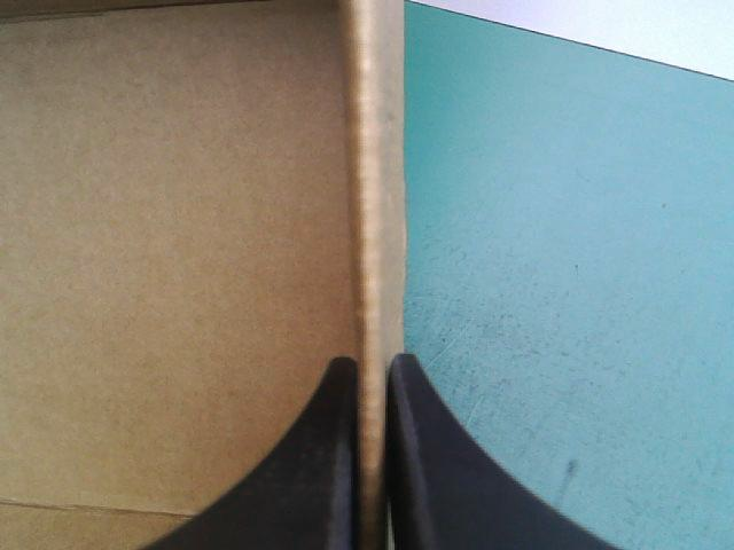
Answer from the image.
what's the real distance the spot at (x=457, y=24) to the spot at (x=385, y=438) Estimated: 52.7cm.
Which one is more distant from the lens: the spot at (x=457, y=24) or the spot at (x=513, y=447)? Farther: the spot at (x=457, y=24)
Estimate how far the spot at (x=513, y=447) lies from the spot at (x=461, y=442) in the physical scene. approx 33.7cm
